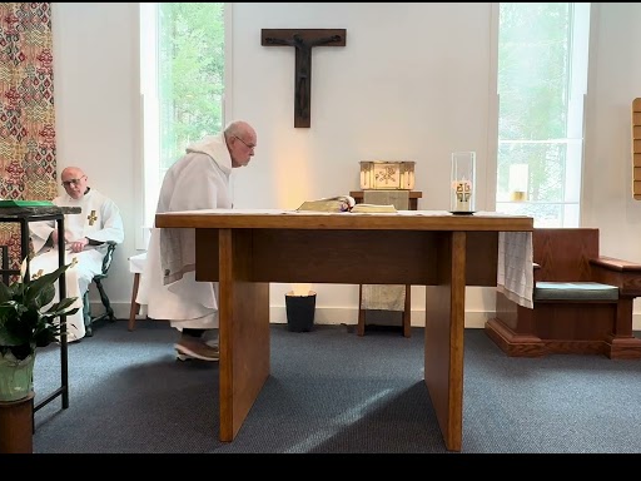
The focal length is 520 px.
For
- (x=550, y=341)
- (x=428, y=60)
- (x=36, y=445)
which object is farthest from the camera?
(x=428, y=60)

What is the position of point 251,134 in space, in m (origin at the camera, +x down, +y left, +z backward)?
(-0.68, 0.45, -3.32)

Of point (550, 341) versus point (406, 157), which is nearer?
point (550, 341)

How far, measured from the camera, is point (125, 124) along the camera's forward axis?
4.55m

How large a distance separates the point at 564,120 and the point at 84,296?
427 centimetres

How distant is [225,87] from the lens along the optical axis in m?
4.41

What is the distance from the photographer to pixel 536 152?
453 centimetres

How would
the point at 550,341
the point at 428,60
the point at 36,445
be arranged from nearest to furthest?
the point at 36,445
the point at 550,341
the point at 428,60

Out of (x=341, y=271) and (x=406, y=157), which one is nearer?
(x=341, y=271)

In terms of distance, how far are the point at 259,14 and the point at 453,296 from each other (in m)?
3.28

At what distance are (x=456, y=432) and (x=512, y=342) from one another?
5.34ft

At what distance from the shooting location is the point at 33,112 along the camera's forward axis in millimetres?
4480

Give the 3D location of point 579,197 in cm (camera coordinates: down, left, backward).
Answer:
(-37, -222, -439)

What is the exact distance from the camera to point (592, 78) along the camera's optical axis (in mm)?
4248

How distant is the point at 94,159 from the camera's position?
15.0ft

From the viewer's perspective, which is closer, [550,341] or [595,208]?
[550,341]

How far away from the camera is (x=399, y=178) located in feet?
13.3

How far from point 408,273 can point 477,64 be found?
101 inches

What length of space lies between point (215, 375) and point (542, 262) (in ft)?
8.52

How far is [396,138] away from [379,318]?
1.53m

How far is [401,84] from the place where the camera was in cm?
434

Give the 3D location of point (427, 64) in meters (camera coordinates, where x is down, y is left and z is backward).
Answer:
(-1.49, -0.91, -4.32)

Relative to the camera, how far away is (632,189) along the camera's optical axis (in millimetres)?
3984
